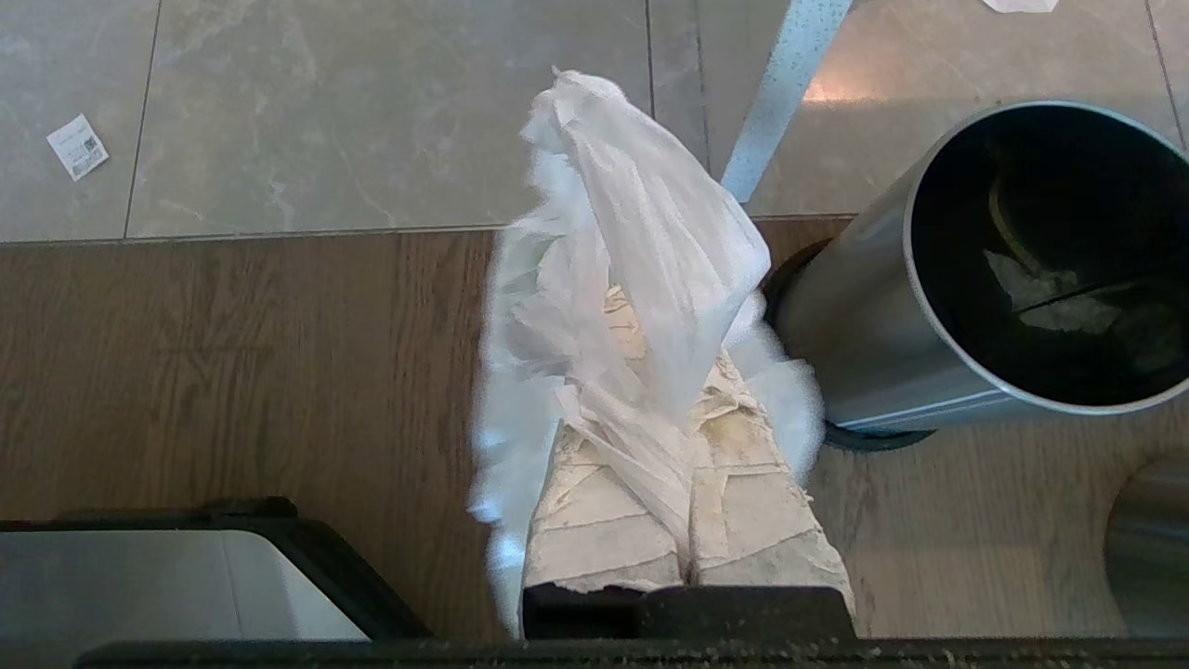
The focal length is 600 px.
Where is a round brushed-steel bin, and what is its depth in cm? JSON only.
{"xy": [1038, 179], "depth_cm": 41.9}
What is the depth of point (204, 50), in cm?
74.0
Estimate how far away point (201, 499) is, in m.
0.630
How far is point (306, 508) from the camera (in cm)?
62.7
